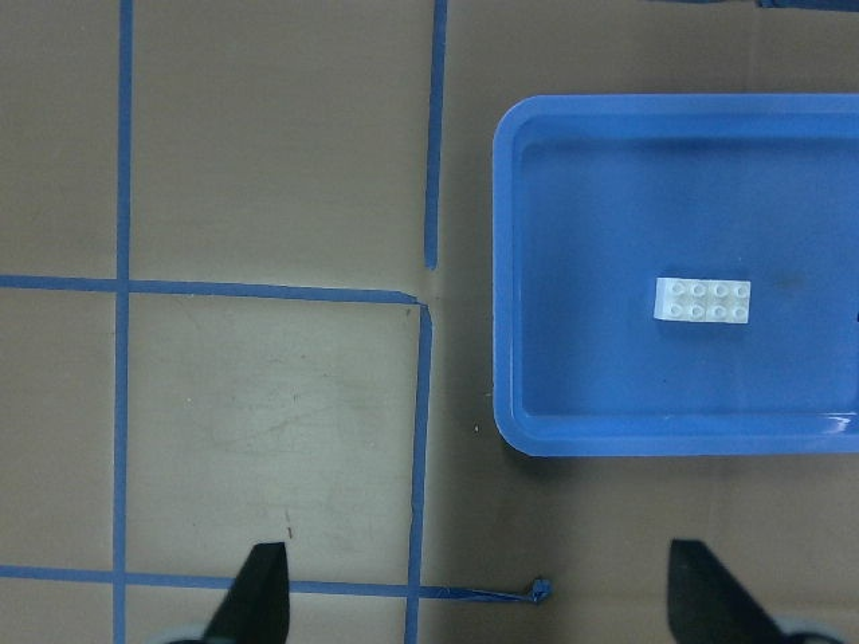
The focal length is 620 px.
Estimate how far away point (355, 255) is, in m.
0.490
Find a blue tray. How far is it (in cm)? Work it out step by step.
Pixel: (622, 193)
Edges: (676, 95), (676, 454)
Size in the image = 454 - 95 = 359 px
Real size ≈ 26.3 cm
Depth = focal length * real size / size in the image = 620 * 26.3 / 359 = 45.4 cm
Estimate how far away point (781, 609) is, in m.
0.510
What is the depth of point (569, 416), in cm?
49.6
